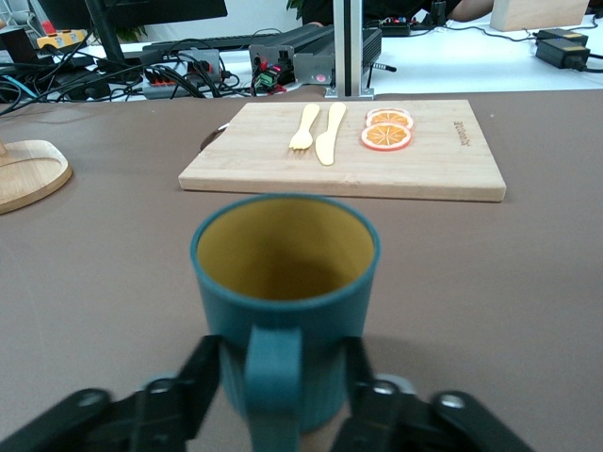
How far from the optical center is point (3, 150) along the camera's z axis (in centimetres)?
51.1

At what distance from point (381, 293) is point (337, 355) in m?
0.12

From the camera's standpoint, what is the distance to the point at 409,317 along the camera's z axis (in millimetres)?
242

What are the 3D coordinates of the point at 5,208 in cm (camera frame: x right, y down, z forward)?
(-32.7, -2.4, 39.6)

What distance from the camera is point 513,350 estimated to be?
0.22 m

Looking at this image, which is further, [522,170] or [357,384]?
[522,170]

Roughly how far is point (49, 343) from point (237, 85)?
628 mm

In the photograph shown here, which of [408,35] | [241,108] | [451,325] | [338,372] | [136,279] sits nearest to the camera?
[338,372]

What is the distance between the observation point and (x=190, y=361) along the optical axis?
5.31 inches

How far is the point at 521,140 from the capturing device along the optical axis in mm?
433

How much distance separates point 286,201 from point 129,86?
2.596 ft

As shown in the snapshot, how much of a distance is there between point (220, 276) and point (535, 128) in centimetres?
46.0

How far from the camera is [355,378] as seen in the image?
12.7 cm

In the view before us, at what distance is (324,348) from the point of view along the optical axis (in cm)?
14.7

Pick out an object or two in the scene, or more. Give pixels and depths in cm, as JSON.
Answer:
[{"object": "cup", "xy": [284, 273], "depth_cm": 20.2}]

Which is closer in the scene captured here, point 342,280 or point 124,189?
point 342,280

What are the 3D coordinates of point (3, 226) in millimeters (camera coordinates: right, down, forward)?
(-314, -4, 378)

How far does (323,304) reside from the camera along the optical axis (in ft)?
0.43
